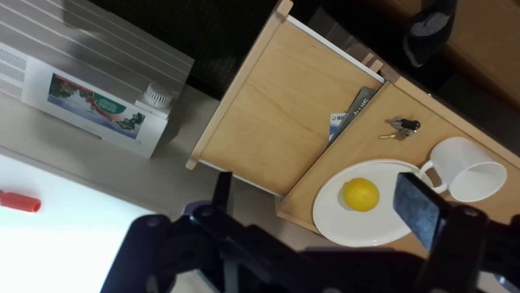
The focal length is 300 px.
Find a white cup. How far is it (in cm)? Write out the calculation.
Pixel: (459, 167)
Edges: (450, 193), (480, 148)
Span in the image = sqrt((480 - 450)^2 + (193 - 148)^2) = 54 px
Physical span ≈ 10.2 cm
Distance from the camera = focal length * physical span / span in the image = 300 * 10.2 / 54 = 56.7 cm
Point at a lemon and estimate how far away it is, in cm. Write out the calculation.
Pixel: (360, 194)
Edges: (344, 183), (376, 205)
Span in the image = sqrt((376 - 344)^2 + (205 - 183)^2) = 39 px
Physical span ≈ 7.7 cm
Distance from the camera = focal length * physical span / span in the image = 300 * 7.7 / 39 = 59.2 cm
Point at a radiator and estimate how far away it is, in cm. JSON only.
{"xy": [101, 102], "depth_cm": 68.1}
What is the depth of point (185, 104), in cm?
108.6
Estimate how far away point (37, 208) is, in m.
0.616
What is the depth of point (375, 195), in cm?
61.2
